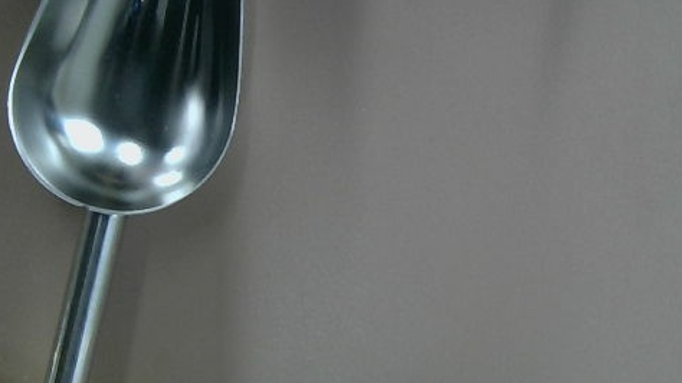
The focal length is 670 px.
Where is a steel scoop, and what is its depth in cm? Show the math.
Location: (127, 81)
Edge pixels: (9, 111), (200, 182)
Span in pixels = √((200 − 9)² + (182 − 111)²) = 204 px
Real span ≈ 8.7 cm
Depth = focal length × real span / span in pixels = 670 × 8.7 / 204 = 28.6 cm
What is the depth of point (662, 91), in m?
0.348
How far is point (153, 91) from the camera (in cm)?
30.9
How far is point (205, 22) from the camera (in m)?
0.311
